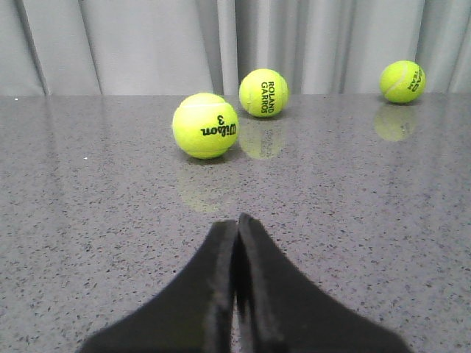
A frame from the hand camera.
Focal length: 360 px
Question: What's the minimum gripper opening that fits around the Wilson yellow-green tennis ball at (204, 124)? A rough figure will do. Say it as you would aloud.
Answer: Six centimetres

